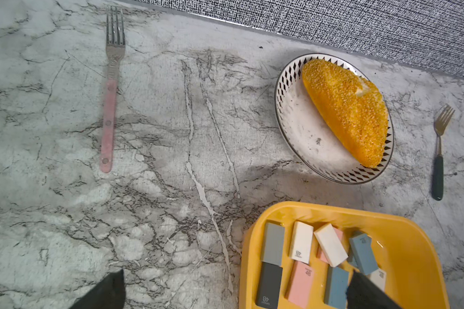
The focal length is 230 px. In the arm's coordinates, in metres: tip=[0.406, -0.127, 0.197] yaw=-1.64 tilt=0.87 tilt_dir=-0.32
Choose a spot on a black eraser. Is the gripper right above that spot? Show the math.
Black eraser: pixel (268, 295)
Spot straight below the gripper: (187, 260)
Offset right in the image: about 0.090 m
Offset up in the image: about -0.035 m
Image right, in the arm's axes = (cos(yaw), sin(yaw)) = (cos(-1.64), sin(-1.64)) = (-0.069, -0.998)
Image up, in the arm's axes = (-sin(yaw), cos(yaw)) = (0.998, -0.069)
Move = offset right * image right + offset up * image up = 0.090 * (-0.069, -0.998) + (-0.035) * (0.998, -0.069) = (-0.041, -0.087) m
New position = tip + move = (0.406, -0.127) + (-0.041, -0.087) = (0.365, -0.214) m
Length of the move = sqrt((-0.041)^2 + (-0.087)^2) = 0.096 m
Lined up (within 0.02 m)? 0.096 >= 0.02, so no
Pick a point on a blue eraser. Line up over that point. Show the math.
Blue eraser: pixel (333, 282)
Spot straight below the gripper: (187, 260)
Offset right in the image: about 0.036 m
Offset up in the image: about 0.000 m
Image right, in the arm's axes = (cos(yaw), sin(yaw)) = (cos(-1.64), sin(-1.64)) = (-0.069, -0.998)
Image up, in the arm's axes = (-sin(yaw), cos(yaw)) = (0.998, -0.069)
Move = offset right * image right + offset up * image up = 0.036 * (-0.069, -0.998) + 0.000 * (0.998, -0.069) = (-0.002, -0.036) m
New position = tip + move = (0.406, -0.127) + (-0.002, -0.036) = (0.404, -0.163) m
Length of the move = sqrt((-0.002)^2 + (-0.036)^2) = 0.036 m
Lined up already (within 0.02 m)? 0.036 >= 0.02, so no
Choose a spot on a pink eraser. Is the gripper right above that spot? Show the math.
Pink eraser: pixel (302, 279)
Spot straight below the gripper: (187, 260)
Offset right in the image: about 0.136 m
Offset up in the image: about -0.022 m
Image right, in the arm's axes = (cos(yaw), sin(yaw)) = (cos(-1.64), sin(-1.64)) = (-0.069, -0.998)
Image up, in the arm's axes = (-sin(yaw), cos(yaw)) = (0.998, -0.069)
Move = offset right * image right + offset up * image up = 0.136 * (-0.069, -0.998) + (-0.022) * (0.998, -0.069) = (-0.031, -0.134) m
New position = tip + move = (0.406, -0.127) + (-0.031, -0.134) = (0.375, -0.261) m
Length of the move = sqrt((-0.031)^2 + (-0.134)^2) = 0.138 m
Lined up (within 0.02 m)? 0.138 >= 0.02, so no
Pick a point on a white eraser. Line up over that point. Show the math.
White eraser: pixel (302, 231)
Spot straight below the gripper: (187, 260)
Offset right in the image: about 0.139 m
Offset up in the image: about 0.030 m
Image right, in the arm's axes = (cos(yaw), sin(yaw)) = (cos(-1.64), sin(-1.64)) = (-0.069, -0.998)
Image up, in the arm's axes = (-sin(yaw), cos(yaw)) = (0.998, -0.069)
Move = offset right * image right + offset up * image up = 0.139 * (-0.069, -0.998) + 0.030 * (0.998, -0.069) = (0.020, -0.141) m
New position = tip + move = (0.406, -0.127) + (0.020, -0.141) = (0.426, -0.268) m
Length of the move = sqrt(0.020^2 + (-0.141)^2) = 0.142 m
Lined up already (within 0.02 m)? 0.142 >= 0.02, so no
